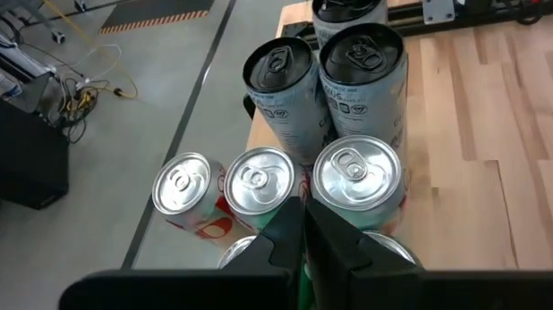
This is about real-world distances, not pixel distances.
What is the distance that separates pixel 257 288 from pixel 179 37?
2.794 m

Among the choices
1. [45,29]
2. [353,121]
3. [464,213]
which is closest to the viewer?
[353,121]

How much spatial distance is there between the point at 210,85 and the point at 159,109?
0.416 metres

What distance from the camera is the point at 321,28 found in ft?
0.717

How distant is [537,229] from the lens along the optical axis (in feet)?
1.153

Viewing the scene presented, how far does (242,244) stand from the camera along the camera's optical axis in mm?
180

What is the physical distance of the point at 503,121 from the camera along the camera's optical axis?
1.409ft

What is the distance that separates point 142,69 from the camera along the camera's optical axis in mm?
2425

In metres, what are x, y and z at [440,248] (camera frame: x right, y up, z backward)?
(0.215, -0.123, -0.375)

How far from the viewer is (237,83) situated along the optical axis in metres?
1.943

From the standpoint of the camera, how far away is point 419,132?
465mm

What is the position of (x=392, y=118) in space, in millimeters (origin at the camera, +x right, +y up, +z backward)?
(82, 26, -205)

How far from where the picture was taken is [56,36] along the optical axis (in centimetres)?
320.0

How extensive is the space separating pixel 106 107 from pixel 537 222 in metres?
2.646

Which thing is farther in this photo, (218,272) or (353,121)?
(353,121)

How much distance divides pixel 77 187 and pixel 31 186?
0.242 meters

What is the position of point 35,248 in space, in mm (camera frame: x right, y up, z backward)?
(-1532, -597, -1813)

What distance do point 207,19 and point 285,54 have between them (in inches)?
102.32

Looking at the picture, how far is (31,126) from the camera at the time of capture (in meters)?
2.012

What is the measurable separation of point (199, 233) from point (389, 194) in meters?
0.150

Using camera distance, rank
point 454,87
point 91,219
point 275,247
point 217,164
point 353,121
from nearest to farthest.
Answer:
point 275,247
point 353,121
point 217,164
point 454,87
point 91,219

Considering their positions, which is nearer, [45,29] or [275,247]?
[275,247]
